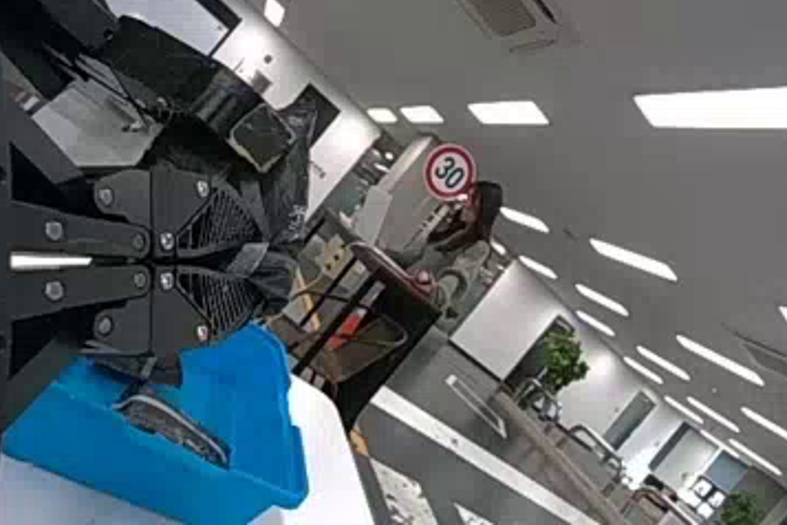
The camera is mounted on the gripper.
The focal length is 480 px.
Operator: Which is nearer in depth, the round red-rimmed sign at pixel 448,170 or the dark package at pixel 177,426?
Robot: the dark package
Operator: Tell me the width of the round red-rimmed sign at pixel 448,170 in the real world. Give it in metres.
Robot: 0.420 metres
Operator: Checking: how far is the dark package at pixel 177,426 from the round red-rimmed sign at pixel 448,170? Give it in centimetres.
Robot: 355.5 centimetres
